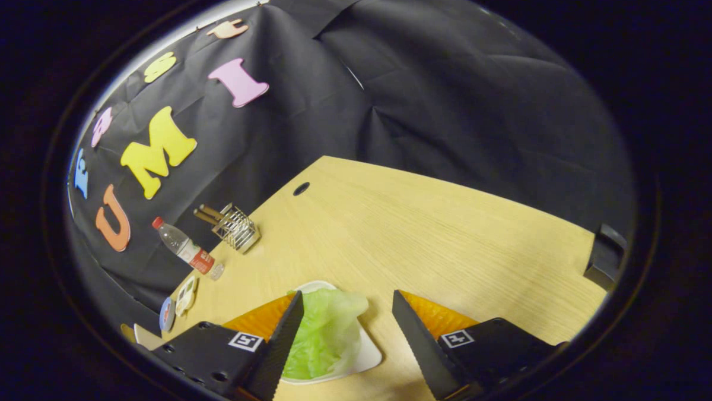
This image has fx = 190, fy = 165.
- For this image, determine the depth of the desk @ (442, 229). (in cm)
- The desk @ (442, 229) sits about 19.6 centimetres away.
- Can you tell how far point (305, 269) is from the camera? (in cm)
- 25.1 centimetres.
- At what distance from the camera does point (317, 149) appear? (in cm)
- It's about 80.4 centimetres away.
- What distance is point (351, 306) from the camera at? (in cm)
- Close to 14.7 centimetres.
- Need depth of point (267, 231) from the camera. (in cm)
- It's about 42.6 centimetres away.
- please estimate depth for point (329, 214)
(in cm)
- 34.2 centimetres.
